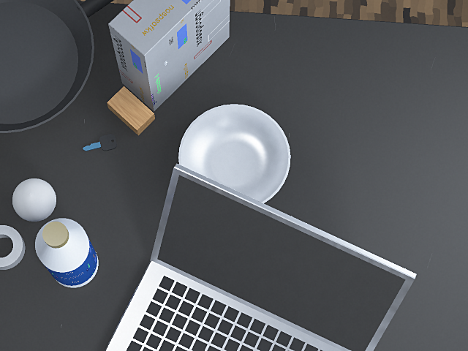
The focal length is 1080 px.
The distance between the lens and the bowl at x=238, y=150 is 1.5 meters.
The box at x=166, y=43 has a depth from the camera of 1.4 meters.
The block at x=131, y=110 is at a depth of 1.5 meters.
The scene depth at point x=134, y=5 is 1.3 meters.
In camera coordinates, the bottle at x=66, y=252 has a depth of 1.3 meters.
Point x=190, y=138 sits 1.5 meters from the camera.
The picture puts point x=351, y=299 at a depth of 1.3 meters.
